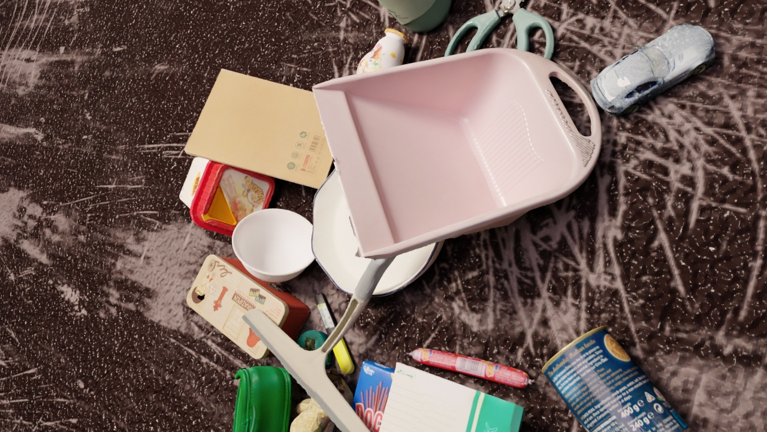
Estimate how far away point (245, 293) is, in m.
0.752
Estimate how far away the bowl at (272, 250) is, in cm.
77.7
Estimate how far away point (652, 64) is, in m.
0.554
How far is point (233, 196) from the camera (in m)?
0.798
